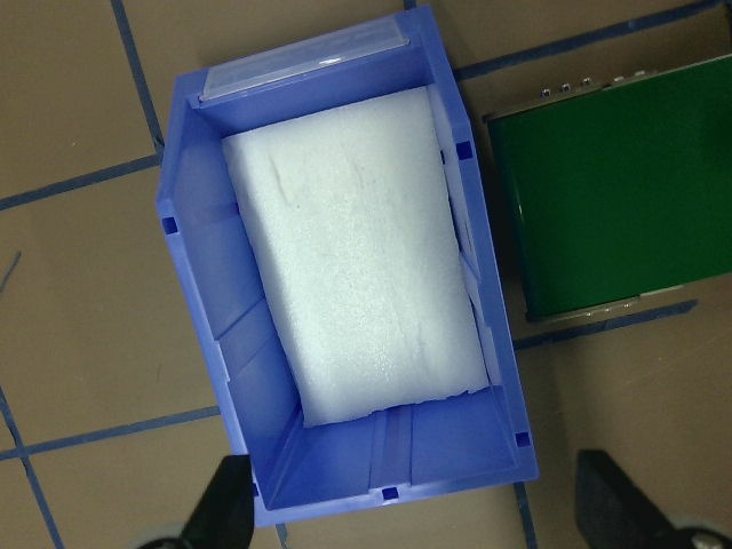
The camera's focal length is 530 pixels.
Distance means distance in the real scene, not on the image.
line length point (420, 116) to point (506, 121) = 7.4 centimetres.
point (420, 116) z-depth = 42.0 centimetres.
point (46, 436)-point (506, 121) closer to camera = Point (506, 121).
